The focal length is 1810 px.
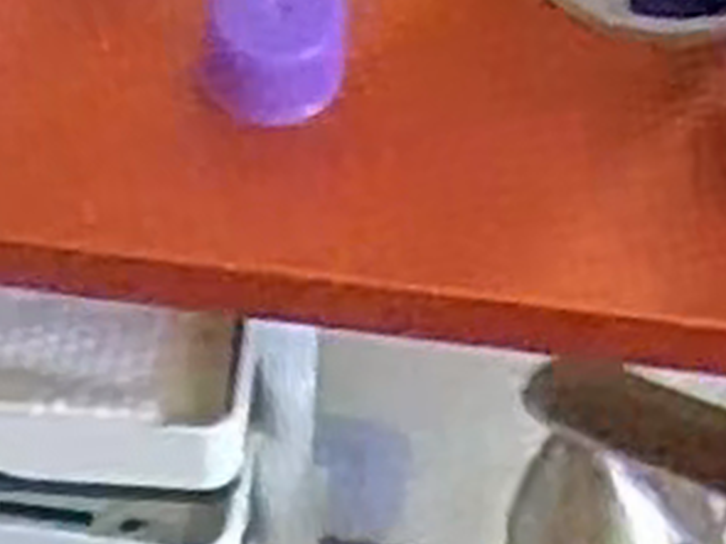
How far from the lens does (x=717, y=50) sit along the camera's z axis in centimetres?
26.1

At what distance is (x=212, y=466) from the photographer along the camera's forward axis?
1.159ft

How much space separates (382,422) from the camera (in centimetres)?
49.5

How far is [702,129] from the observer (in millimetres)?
259

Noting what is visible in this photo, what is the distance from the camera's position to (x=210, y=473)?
0.35 metres

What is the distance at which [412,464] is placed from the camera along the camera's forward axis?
0.50 meters

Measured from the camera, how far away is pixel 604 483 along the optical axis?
14.47 inches
